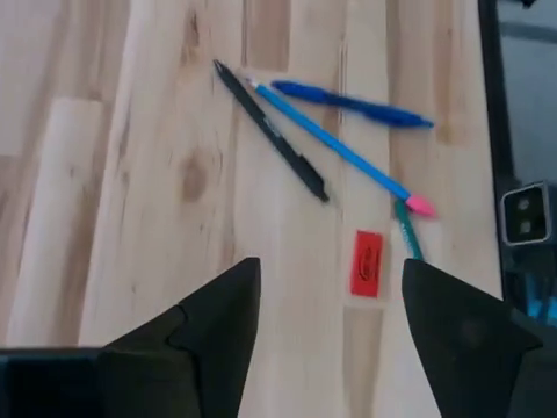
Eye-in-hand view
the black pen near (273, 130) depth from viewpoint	298 millimeters
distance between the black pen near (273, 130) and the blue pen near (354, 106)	73 millimeters
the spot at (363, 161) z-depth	300 millimeters
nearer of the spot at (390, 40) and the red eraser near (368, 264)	The red eraser near (368, 264)
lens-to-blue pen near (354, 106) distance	310 millimeters
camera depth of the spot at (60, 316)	261 millimeters
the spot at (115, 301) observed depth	266 millimeters
